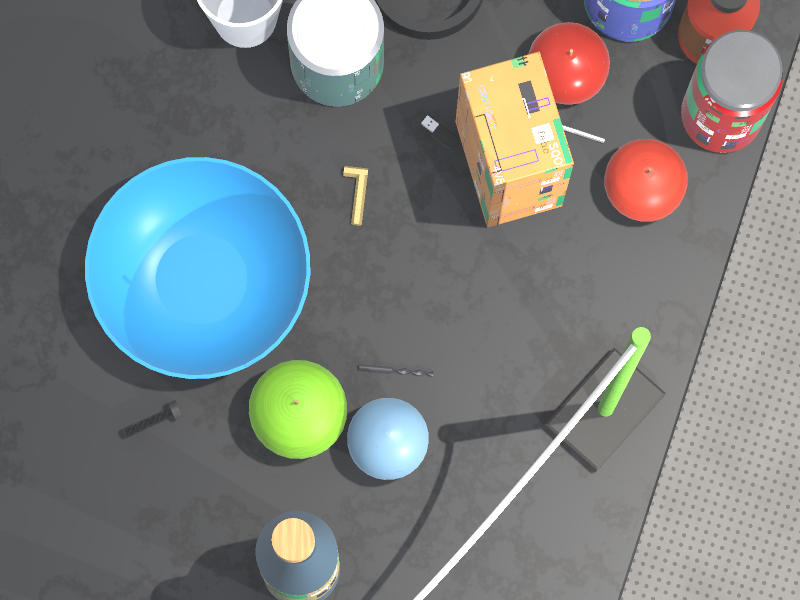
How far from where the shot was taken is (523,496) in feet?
8.282

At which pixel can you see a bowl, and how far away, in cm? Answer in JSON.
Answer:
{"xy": [197, 268], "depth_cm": 254.9}

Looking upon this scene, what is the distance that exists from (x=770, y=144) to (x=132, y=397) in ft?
3.954

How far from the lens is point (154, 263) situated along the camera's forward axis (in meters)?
2.549

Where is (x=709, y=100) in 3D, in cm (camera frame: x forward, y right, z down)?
(244.1, 23.2, -15.0)

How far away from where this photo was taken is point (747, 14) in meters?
2.478

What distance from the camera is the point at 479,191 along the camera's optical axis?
253.6 cm

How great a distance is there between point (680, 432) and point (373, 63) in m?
1.098

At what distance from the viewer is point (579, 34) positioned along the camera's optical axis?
8.302 feet

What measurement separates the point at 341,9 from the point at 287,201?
0.154 meters

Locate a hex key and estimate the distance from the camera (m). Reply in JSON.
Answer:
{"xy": [359, 191], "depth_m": 2.557}

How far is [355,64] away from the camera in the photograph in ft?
8.100

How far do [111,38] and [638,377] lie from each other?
0.497 m

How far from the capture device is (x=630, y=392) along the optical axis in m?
2.523

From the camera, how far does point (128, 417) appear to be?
2.533m

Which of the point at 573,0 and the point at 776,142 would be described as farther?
the point at 776,142

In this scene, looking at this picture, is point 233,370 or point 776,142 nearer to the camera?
point 233,370

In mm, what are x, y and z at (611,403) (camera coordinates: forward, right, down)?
(2449, 159, 78)
